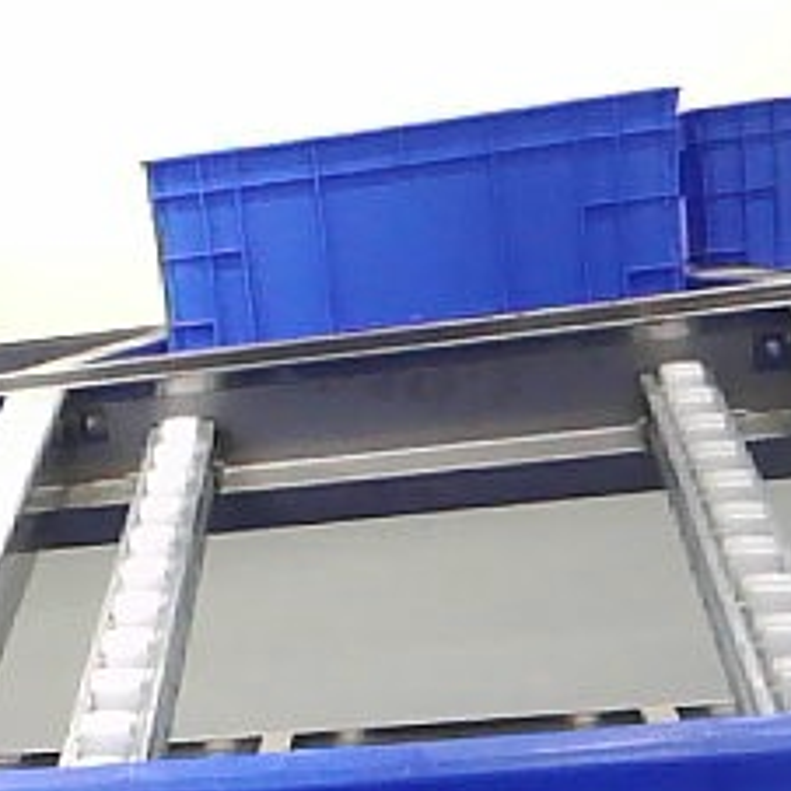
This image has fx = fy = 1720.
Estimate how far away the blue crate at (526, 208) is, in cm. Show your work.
Actual size ≈ 41.9 cm
Edge pixels: (163, 261), (673, 189)
Size in the image = √((673 − 163)² + (261 − 189)²) = 515 px
Distance = focal length × actual size ÷ size in the image = 1720 × 41.9 ÷ 515 = 139.9 cm
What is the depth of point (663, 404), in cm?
101.4
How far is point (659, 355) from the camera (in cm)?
105.8
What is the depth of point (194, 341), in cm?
148.5
